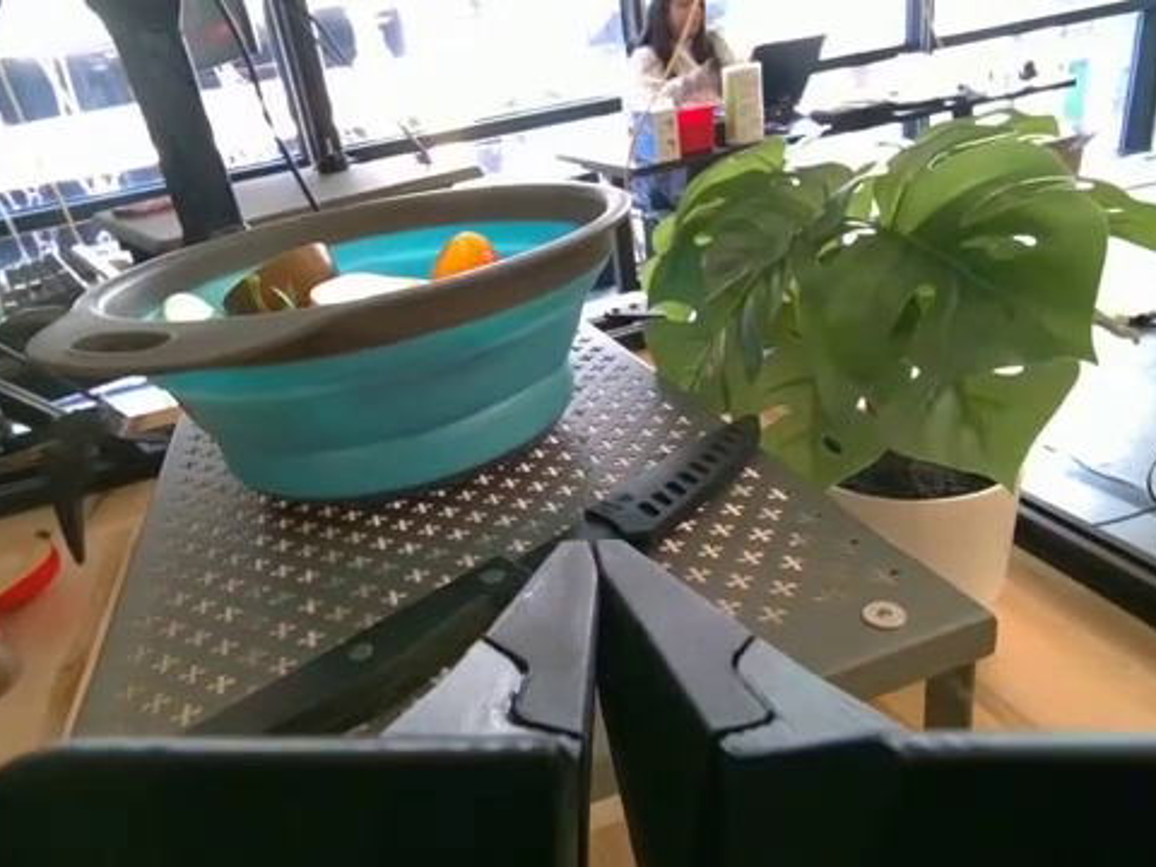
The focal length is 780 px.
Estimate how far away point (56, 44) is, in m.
2.979
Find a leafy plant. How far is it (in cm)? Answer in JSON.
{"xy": [875, 290], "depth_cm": 25.1}
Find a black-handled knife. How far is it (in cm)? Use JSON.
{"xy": [355, 682], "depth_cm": 17.8}
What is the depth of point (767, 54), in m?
2.514
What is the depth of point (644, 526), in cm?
22.2
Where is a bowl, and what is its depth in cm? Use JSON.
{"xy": [372, 396], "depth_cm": 23.1}
